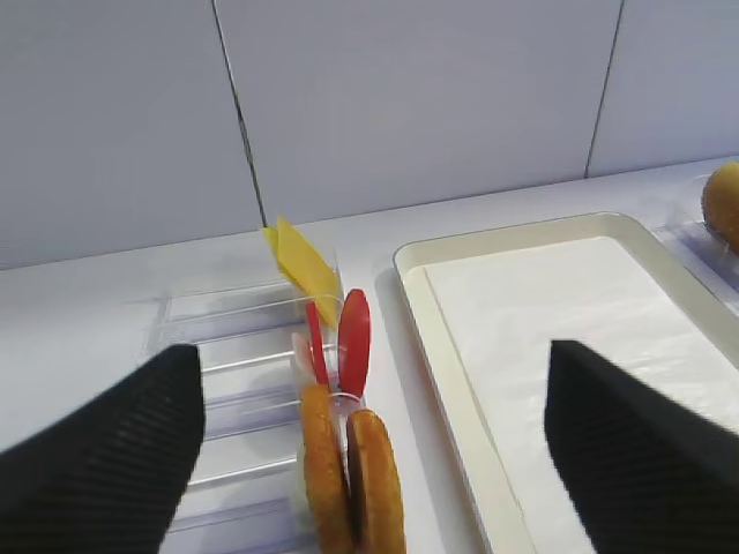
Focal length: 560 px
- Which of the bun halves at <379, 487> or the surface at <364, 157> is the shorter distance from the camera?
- The bun halves at <379, 487> is in front.
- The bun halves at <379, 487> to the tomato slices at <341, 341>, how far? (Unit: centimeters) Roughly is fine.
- Straight line: 17cm.
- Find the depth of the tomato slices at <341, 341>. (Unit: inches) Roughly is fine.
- It's 18in away.
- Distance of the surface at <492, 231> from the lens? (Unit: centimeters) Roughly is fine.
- That's 59cm.
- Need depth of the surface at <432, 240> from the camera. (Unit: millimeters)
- Depth: 582mm.
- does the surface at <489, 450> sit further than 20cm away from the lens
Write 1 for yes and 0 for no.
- 1
